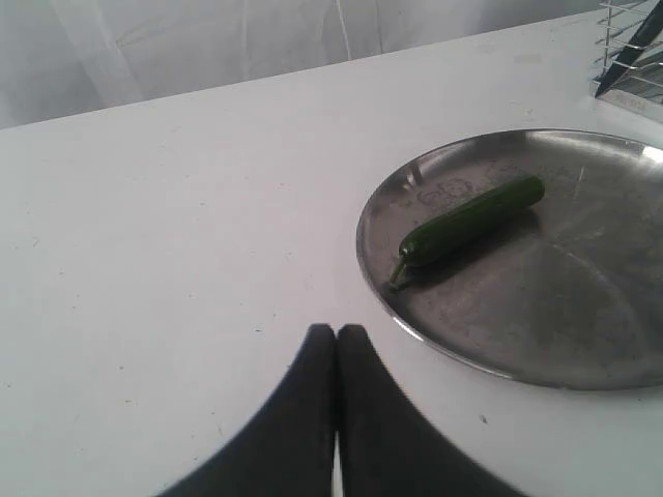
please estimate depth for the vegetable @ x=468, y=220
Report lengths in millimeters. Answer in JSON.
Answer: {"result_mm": 309}
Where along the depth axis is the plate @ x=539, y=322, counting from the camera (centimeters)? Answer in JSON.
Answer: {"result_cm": 26.6}
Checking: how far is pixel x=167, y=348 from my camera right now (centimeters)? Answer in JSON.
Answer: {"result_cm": 29.1}
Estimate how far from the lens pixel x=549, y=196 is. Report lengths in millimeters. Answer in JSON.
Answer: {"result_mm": 351}
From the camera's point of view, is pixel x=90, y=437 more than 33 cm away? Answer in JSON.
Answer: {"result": false}
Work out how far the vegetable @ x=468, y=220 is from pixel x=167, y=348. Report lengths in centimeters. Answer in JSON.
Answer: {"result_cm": 19.2}
